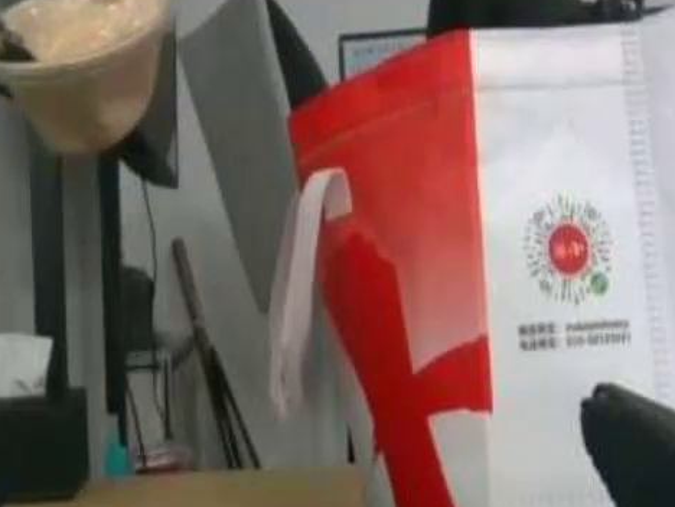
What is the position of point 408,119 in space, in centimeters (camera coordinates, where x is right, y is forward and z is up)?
(3.7, 39.6, 5.4)

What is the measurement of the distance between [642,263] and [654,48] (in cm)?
8.5

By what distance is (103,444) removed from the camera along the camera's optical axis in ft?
4.011

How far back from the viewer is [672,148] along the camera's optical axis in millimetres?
383

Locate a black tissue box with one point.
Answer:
[18,434]

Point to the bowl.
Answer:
(88, 58)

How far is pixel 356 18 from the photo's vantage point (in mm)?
2866

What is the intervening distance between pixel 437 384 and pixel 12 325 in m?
0.861

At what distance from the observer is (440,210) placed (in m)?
0.385

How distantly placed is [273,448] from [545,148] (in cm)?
286.3

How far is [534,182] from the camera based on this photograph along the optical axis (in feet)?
1.238

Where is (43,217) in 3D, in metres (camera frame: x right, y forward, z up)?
(-0.419, 0.961, 0.040)

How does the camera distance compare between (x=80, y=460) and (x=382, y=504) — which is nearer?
(x=382, y=504)

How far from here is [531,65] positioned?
0.388 meters

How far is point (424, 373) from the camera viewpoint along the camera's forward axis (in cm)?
38.4

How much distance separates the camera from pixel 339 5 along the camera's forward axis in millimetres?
2862

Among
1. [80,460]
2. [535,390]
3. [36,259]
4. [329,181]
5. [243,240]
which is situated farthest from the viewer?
[243,240]

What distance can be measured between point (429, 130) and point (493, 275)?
68 millimetres

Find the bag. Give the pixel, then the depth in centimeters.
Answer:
(658, 356), 36.6 centimeters

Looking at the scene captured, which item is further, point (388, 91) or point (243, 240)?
point (243, 240)
